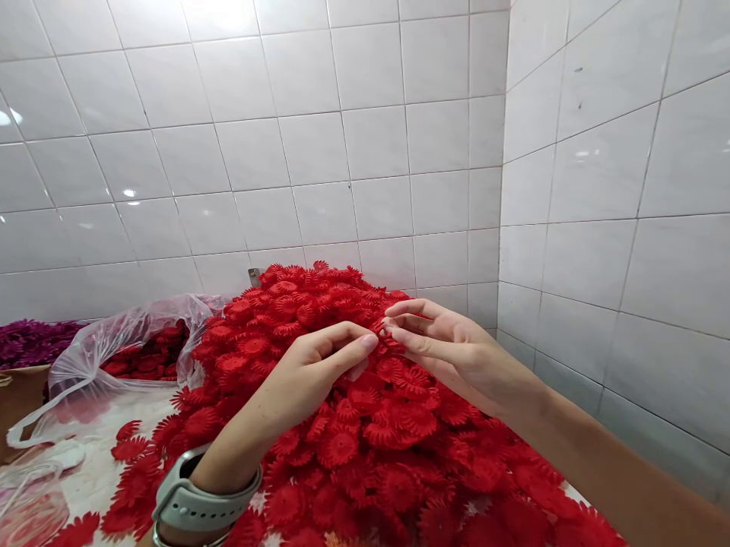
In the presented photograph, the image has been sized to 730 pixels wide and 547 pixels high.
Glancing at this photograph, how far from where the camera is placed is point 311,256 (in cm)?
64.6

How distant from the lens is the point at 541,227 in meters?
0.58

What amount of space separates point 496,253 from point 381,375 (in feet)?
1.89

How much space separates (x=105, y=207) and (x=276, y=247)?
444 millimetres

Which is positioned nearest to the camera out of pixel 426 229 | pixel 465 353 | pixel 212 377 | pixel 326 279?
pixel 465 353

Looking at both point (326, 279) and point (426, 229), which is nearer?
point (326, 279)

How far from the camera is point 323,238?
2.081 feet

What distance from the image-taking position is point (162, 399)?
0.41m

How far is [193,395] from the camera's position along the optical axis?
333 mm

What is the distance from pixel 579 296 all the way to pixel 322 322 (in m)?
0.52

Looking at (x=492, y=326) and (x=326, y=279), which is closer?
(x=326, y=279)

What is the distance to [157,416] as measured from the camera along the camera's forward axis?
1.211 feet

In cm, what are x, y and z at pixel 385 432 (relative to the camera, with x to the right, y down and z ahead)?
(2.0, 23.1, 26.6)

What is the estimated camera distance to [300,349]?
0.549 feet

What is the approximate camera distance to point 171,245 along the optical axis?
592 mm

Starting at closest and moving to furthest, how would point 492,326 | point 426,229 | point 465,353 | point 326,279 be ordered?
point 465,353, point 326,279, point 426,229, point 492,326

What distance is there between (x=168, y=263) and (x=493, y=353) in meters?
0.77

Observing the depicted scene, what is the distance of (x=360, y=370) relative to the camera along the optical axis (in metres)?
0.18

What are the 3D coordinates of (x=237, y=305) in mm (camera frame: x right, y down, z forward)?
(-219, 74, 388)

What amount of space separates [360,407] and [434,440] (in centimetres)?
10.0

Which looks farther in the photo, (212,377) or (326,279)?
(326,279)

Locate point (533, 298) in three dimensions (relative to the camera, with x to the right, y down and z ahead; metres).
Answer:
(0.408, 0.083, 0.647)

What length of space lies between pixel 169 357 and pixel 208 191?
0.53 m
